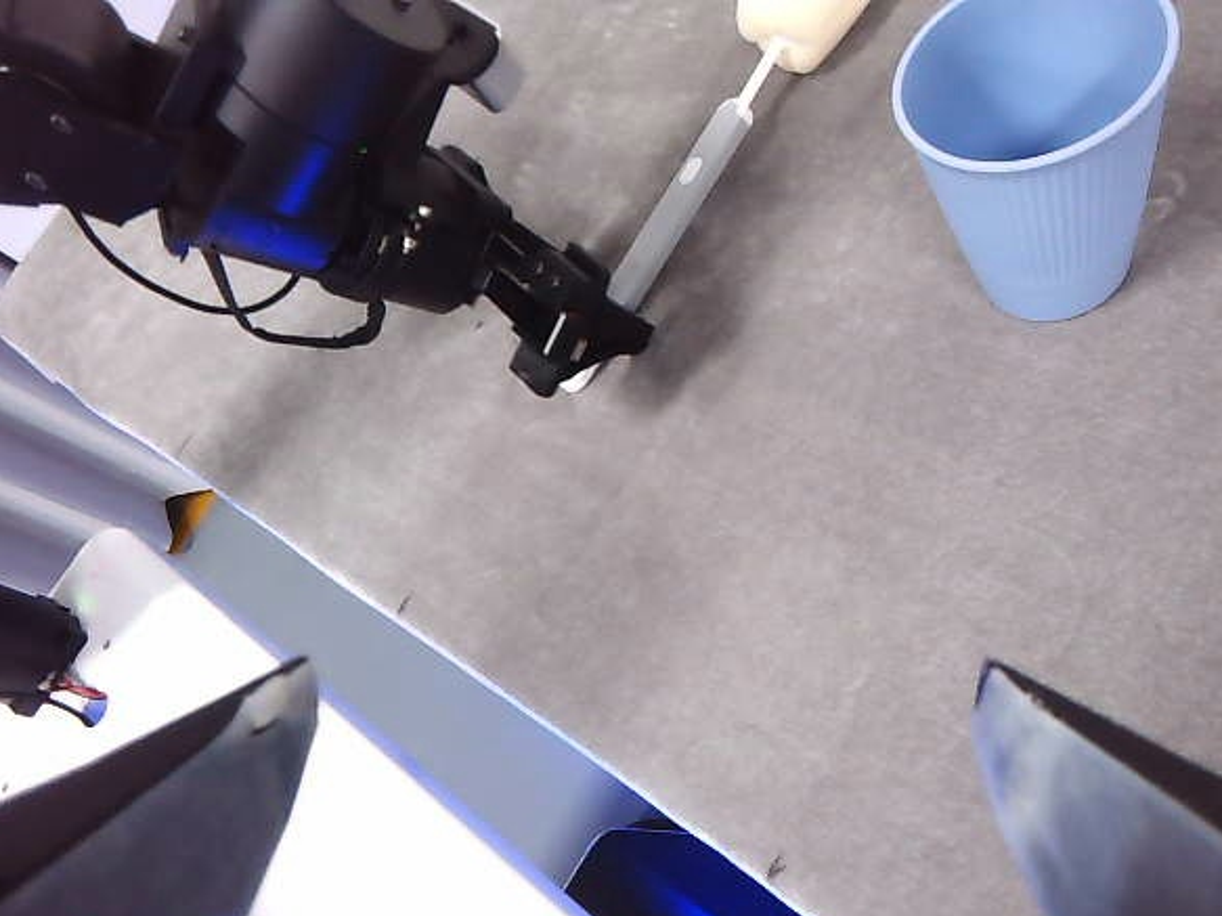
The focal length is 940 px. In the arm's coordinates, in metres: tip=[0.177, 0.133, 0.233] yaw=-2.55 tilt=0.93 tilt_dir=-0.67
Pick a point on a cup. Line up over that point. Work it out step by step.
Cup: at (1028, 103)
Where the gripper would land: (902, 881)
Offset right in the picture ~ 0.087 m
Offset up in the picture ~ 0.250 m
Picture right, in the arm's axes = (cos(yaw), sin(yaw)) = (cos(-2.55), sin(-2.55)) = (-0.830, -0.558)
Picture up, in the arm's axes = (-sin(yaw), cos(yaw)) = (0.558, -0.830)
Move = offset right * picture right + offset up * picture up = 0.087 * (-0.830, -0.558) + 0.250 * (0.558, -0.830) = (0.067, -0.256) m
Goal = tip + move = (0.177, 0.133) + (0.067, -0.256) = (0.244, -0.123) m
Length of the move = sqrt(0.067**2 + (-0.256)**2) = 0.265 m
Lined up to begin with (within 0.02 m)? 0.265 >= 0.02, so no
